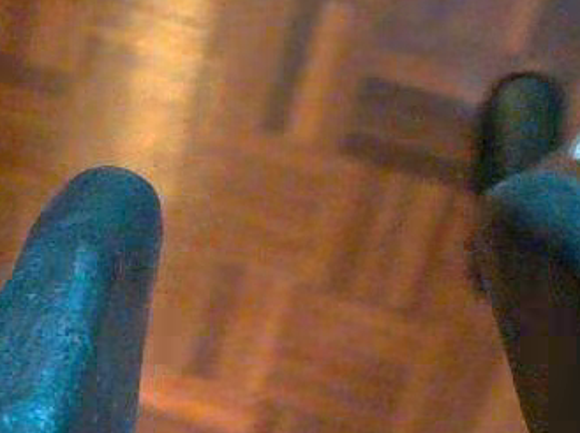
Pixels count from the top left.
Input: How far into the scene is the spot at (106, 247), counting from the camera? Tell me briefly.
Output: 0.075 m or so.
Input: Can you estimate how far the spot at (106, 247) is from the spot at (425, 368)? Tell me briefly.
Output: That's roughly 0.633 m.
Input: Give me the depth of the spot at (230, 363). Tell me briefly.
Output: Close to 0.685 m.
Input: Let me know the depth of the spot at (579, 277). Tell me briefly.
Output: 0.075 m, roughly.
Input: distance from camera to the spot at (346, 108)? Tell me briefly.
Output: It's 0.622 m away.
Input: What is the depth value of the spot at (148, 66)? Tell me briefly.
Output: It's 0.623 m away.
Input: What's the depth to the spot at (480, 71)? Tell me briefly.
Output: The depth is 0.607 m.
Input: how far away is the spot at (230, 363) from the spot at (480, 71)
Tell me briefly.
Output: About 0.354 m.
